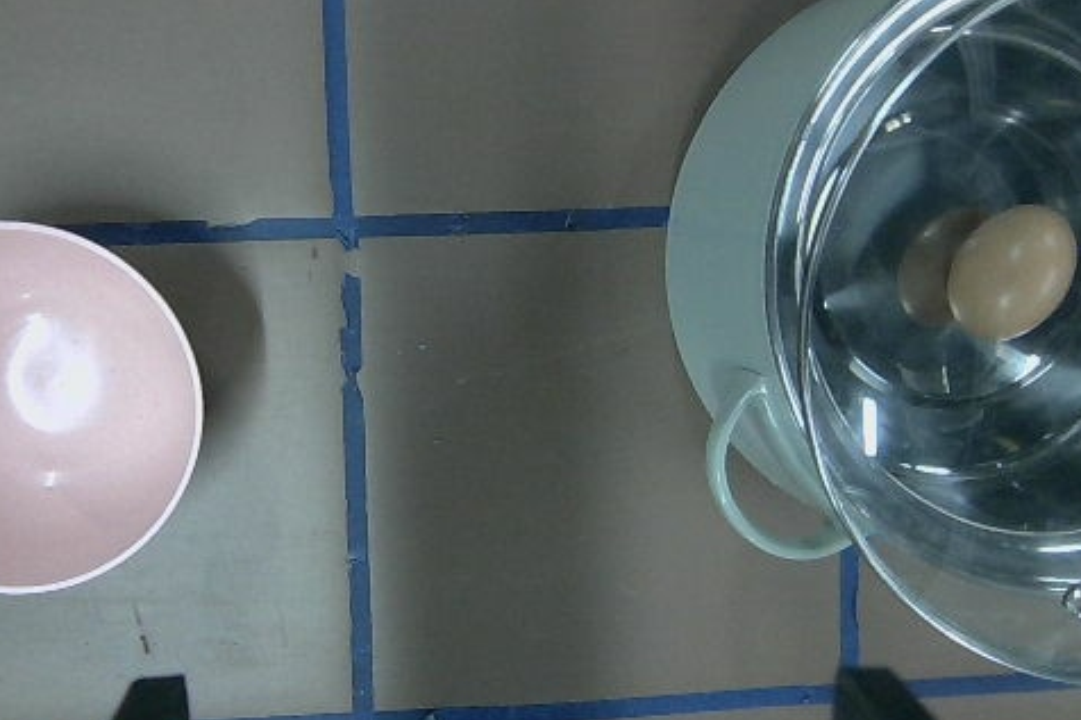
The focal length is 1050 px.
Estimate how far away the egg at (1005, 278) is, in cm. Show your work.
Actual span ≈ 5.9 cm
Edges: (960, 324), (1066, 218)
Apparent span = √((1066 - 960)² + (324 - 218)²) = 150 px
Depth = focal length · actual span / apparent span = 1050 · 5.9 / 150 = 41.3 cm
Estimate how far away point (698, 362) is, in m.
0.455
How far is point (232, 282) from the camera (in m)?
0.483
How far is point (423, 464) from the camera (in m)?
0.496
